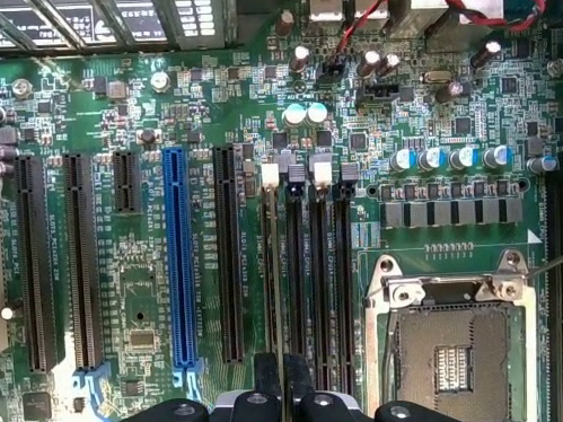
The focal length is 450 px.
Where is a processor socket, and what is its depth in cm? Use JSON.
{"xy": [455, 357], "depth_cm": 19.5}
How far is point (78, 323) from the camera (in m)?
0.186
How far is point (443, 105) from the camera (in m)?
0.192
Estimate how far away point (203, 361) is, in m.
0.194
